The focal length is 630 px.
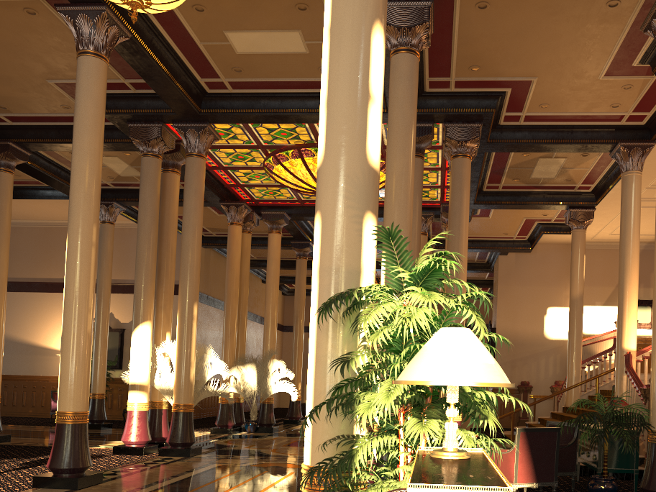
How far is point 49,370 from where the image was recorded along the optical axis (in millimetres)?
20611

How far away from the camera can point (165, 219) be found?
12.7 meters

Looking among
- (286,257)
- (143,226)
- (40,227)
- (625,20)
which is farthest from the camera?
(286,257)

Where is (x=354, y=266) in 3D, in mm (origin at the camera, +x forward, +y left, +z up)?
(3366, -145, -109)

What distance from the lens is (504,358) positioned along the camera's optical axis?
20482 mm

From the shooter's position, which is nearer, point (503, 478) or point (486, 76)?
point (503, 478)

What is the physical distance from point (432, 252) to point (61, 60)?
1472cm

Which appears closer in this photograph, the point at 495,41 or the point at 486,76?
the point at 495,41

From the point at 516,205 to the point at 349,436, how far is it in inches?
533

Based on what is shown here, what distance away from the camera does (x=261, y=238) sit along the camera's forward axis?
21762 millimetres

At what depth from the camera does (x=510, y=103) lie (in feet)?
36.2

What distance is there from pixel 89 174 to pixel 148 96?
3.68 meters

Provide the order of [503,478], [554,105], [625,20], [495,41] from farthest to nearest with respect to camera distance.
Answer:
[554,105] → [495,41] → [625,20] → [503,478]

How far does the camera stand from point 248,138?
13326mm

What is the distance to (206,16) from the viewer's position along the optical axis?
931 centimetres

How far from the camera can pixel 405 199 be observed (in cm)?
762

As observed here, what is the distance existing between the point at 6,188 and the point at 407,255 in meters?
12.5

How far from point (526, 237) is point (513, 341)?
11.5 feet

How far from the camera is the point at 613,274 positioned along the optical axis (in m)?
20.3

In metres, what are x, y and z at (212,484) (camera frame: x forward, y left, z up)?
(7.90, 1.48, -3.07)

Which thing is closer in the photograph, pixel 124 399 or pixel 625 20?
pixel 625 20

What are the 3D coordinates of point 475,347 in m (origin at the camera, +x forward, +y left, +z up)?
(2.00, -0.49, -0.33)

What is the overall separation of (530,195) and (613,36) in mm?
6861
